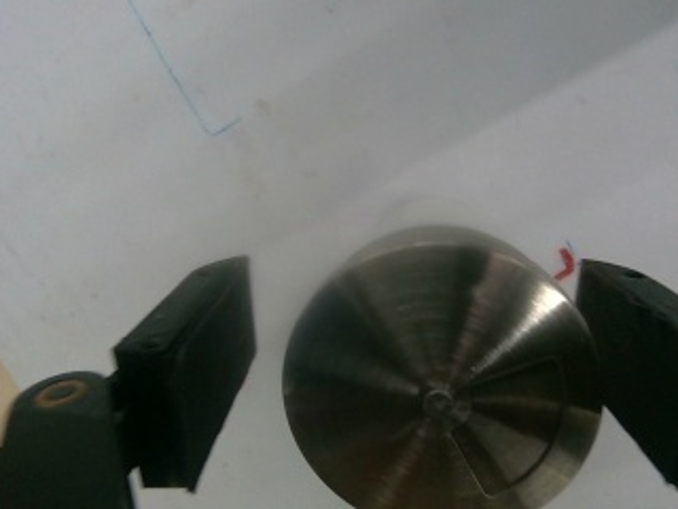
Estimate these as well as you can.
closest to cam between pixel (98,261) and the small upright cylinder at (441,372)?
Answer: small upright cylinder at (441,372)
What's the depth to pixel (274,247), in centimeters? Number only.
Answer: 19.5
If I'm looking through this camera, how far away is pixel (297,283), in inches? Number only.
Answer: 7.7
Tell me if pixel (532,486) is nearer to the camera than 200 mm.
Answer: Yep.
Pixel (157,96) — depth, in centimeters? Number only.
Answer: 18.9
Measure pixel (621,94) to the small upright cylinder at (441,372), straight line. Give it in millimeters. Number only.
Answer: 131
